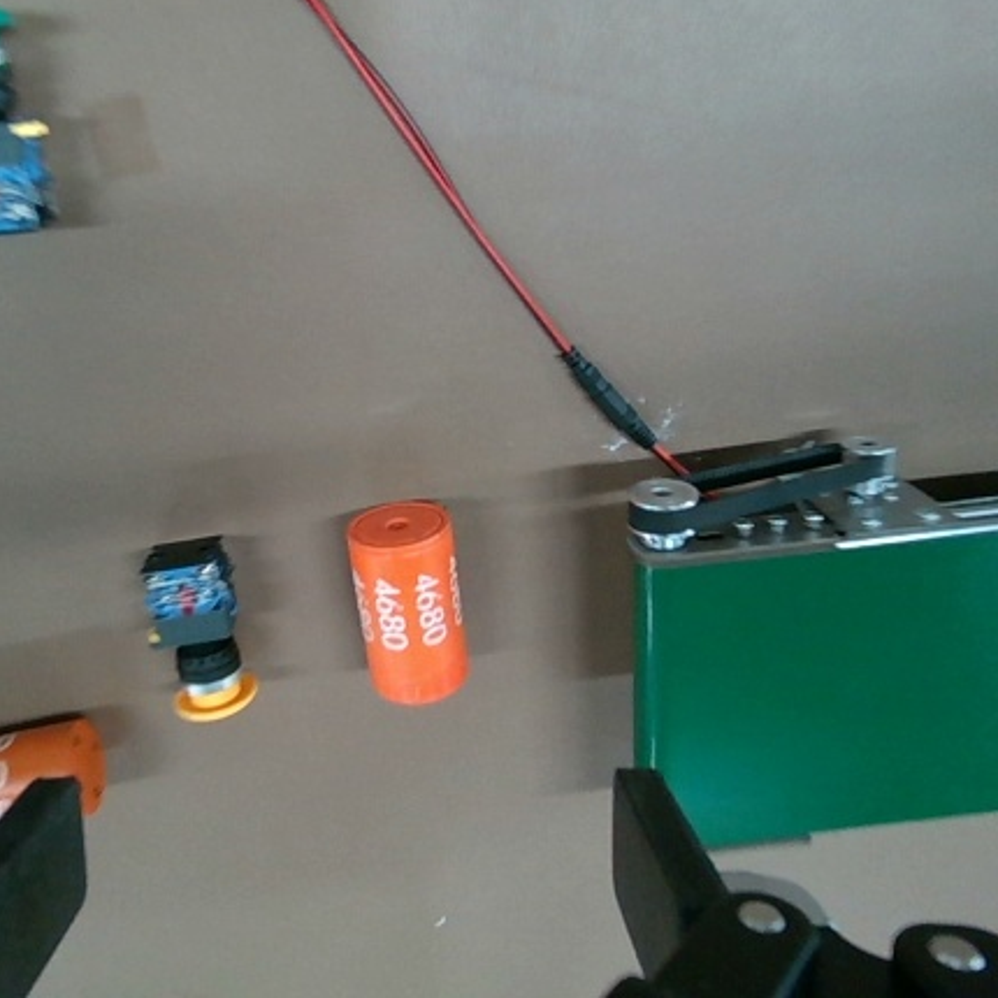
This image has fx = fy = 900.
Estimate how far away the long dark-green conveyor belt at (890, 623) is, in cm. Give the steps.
Physical size ≈ 15.7 cm
Endpoints: (876, 485), (912, 820)
Apparent size = sqrt((912 - 876)^2 + (820 - 485)^2) = 337 px
Depth = focal length * physical size / apparent size = 900 * 15.7 / 337 = 41.9 cm
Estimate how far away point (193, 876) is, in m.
0.485
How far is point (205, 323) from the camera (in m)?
0.378
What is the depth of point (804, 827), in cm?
40.8
